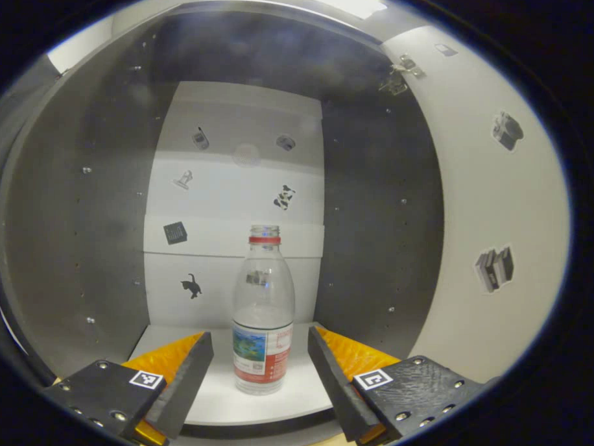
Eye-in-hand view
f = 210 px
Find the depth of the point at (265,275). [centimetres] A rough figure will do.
18 centimetres
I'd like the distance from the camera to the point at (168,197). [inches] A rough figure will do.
13 inches
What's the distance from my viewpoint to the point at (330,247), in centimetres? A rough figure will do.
42 centimetres
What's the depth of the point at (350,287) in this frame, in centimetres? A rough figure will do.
34 centimetres
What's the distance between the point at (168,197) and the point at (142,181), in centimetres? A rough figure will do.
7 centimetres
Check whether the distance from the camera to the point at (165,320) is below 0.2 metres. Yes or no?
no
